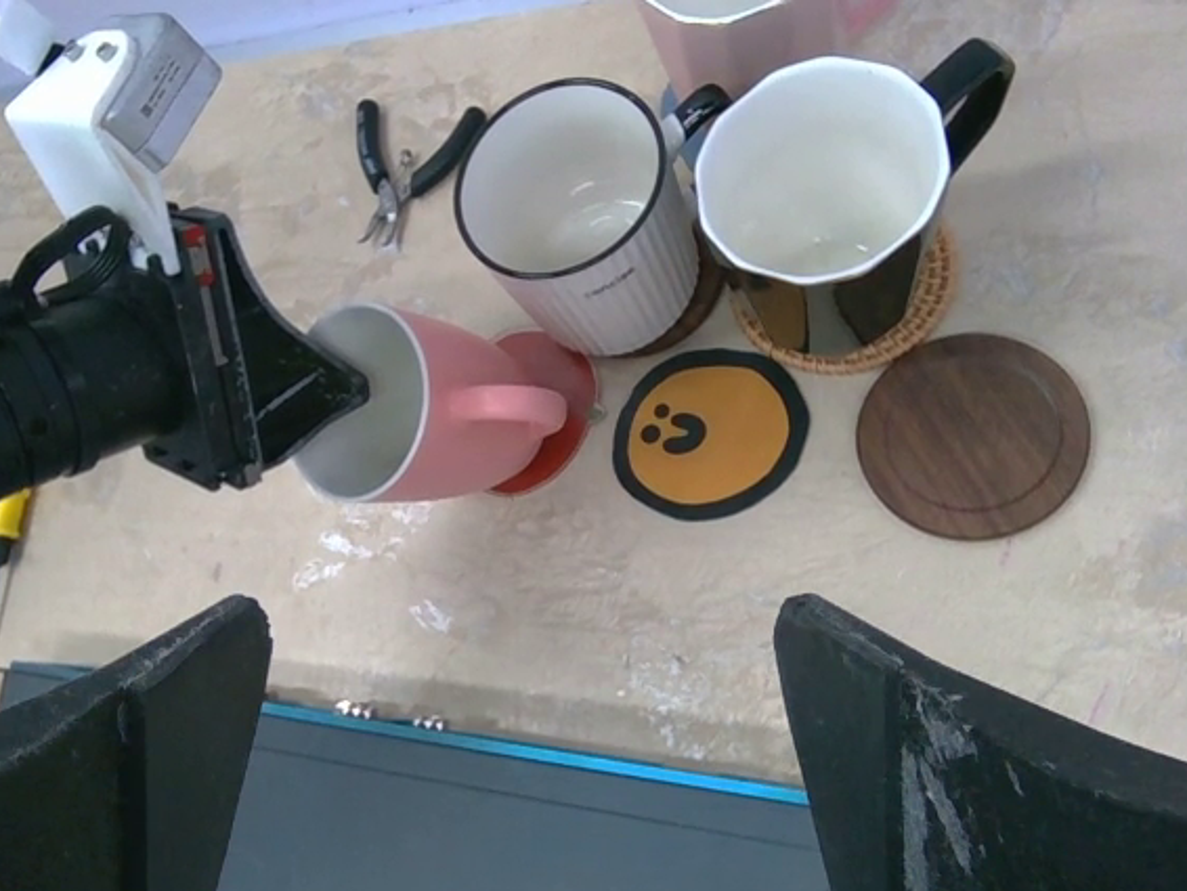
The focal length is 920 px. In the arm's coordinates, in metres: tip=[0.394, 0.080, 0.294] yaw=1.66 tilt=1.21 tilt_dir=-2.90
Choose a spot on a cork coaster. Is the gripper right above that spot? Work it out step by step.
Cork coaster: pixel (862, 357)
Going straight down, the gripper lands at: (764, 718)
Error right in the image: about 0.056 m
Error up in the image: about 0.154 m
Image right, in the arm's axes = (cos(yaw), sin(yaw)) = (cos(1.66), sin(1.66)) = (-0.089, 0.996)
Image up, in the arm's axes = (-sin(yaw), cos(yaw)) = (-0.996, -0.089)
Move = error right * image right + error up * image up = 0.056 * (-0.089, 0.996) + 0.154 * (-0.996, -0.089) = (-0.158, 0.042) m
Target = tip + move = (0.394, 0.080) + (-0.158, 0.042) = (0.236, 0.122) m
Length of the move = sqrt((-0.158)^2 + 0.042^2) = 0.163 m
Lined up (within 0.02 m)? 0.163 >= 0.02, so no
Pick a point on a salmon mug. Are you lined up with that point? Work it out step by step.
Salmon mug: pixel (456, 420)
Going straight down, the gripper lands at: (764, 718)
Error right in the image: about -0.095 m
Error up in the image: about 0.110 m
Image right, in the arm's axes = (cos(yaw), sin(yaw)) = (cos(1.66), sin(1.66)) = (-0.089, 0.996)
Image up, in the arm's axes = (-sin(yaw), cos(yaw)) = (-0.996, -0.089)
Move = error right * image right + error up * image up = -0.095 * (-0.089, 0.996) + 0.110 * (-0.996, -0.089) = (-0.101, -0.104) m
Target = tip + move = (0.394, 0.080) + (-0.101, -0.104) = (0.293, -0.024) m
Length of the move = sqrt((-0.101)^2 + (-0.104)^2) = 0.145 m
Lined up (within 0.02 m)? 0.145 >= 0.02, so no
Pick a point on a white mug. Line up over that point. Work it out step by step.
White mug: pixel (571, 210)
Going straight down, the gripper lands at: (764, 718)
Error right in the image: about -0.058 m
Error up in the image: about 0.218 m
Image right, in the arm's axes = (cos(yaw), sin(yaw)) = (cos(1.66), sin(1.66)) = (-0.089, 0.996)
Image up, in the arm's axes = (-sin(yaw), cos(yaw)) = (-0.996, -0.089)
Move = error right * image right + error up * image up = -0.058 * (-0.089, 0.996) + 0.218 * (-0.996, -0.089) = (-0.212, -0.077) m
Target = tip + move = (0.394, 0.080) + (-0.212, -0.077) = (0.182, 0.003) m
Length of the move = sqrt((-0.212)^2 + (-0.077)^2) = 0.226 m
Lined up to begin with (within 0.02 m)? 0.226 >= 0.02, so no
